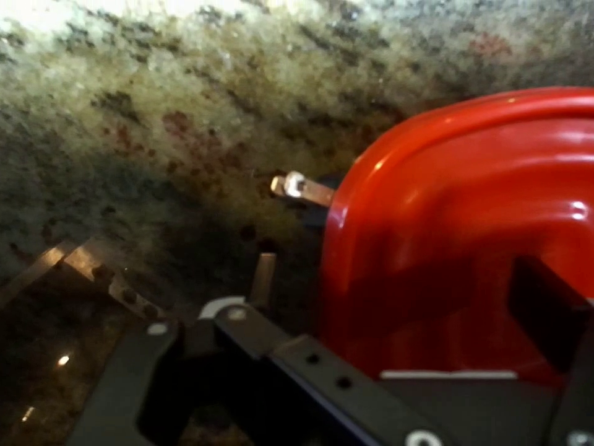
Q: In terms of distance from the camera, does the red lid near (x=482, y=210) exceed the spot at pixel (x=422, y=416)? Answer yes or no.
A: Yes
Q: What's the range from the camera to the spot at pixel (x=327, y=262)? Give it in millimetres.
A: 149 millimetres
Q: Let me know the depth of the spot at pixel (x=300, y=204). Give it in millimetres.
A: 170 millimetres
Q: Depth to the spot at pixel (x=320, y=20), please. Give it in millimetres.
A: 153 millimetres
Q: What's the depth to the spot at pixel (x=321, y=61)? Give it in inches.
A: 6.2 inches
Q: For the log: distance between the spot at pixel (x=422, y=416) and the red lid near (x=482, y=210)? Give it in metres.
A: 0.104 metres
